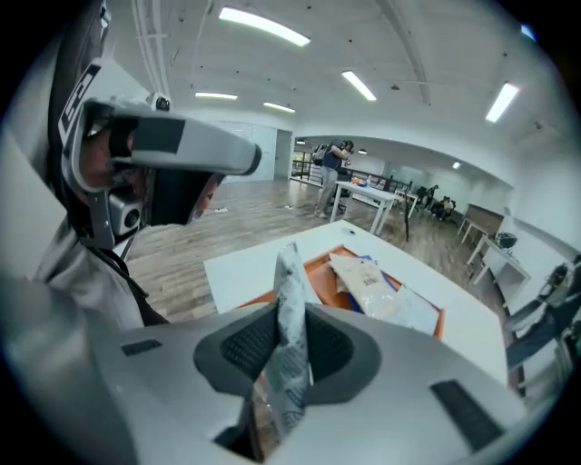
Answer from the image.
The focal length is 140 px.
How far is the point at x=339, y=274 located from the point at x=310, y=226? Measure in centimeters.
213.7 cm

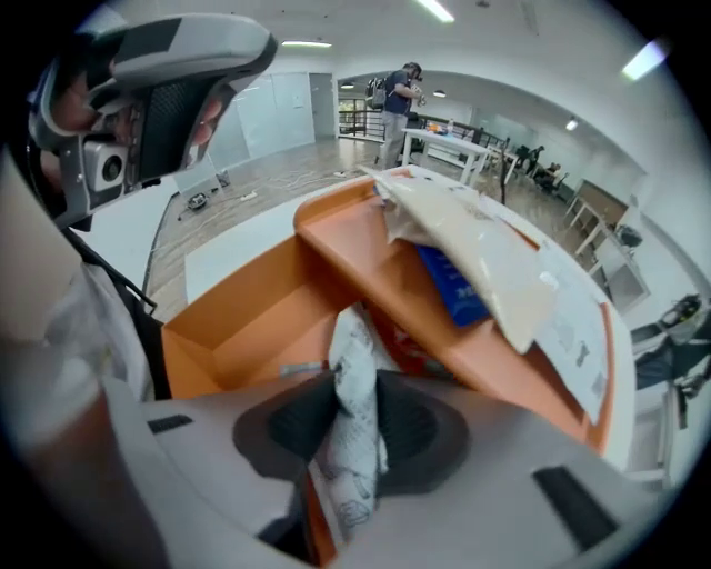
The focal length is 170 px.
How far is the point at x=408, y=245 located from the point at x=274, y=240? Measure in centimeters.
18.7 cm

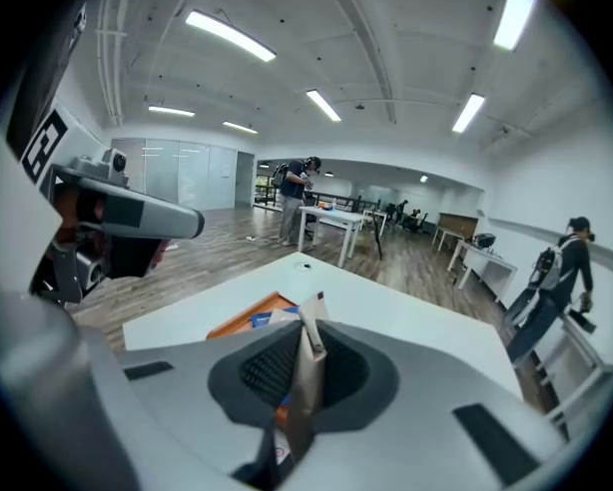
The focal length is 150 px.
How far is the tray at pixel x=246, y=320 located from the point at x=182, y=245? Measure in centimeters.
268.2 cm

